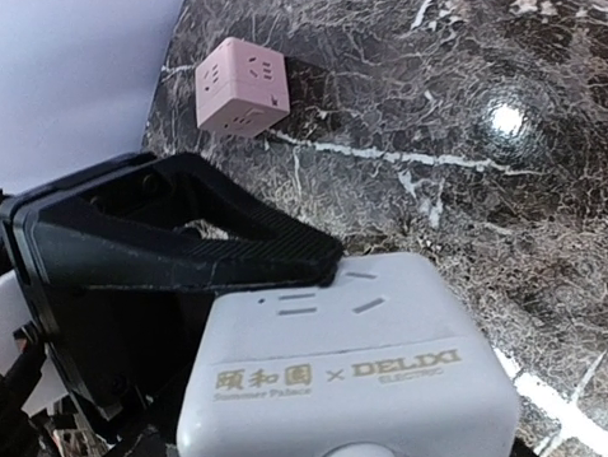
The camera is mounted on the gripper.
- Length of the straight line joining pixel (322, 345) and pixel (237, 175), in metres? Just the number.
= 0.353
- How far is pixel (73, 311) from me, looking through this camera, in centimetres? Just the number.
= 12.0
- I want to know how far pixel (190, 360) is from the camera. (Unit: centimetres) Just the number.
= 16.5
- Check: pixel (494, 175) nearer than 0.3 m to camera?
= yes
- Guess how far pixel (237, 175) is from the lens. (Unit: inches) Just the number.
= 16.2
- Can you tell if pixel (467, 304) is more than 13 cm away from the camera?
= yes
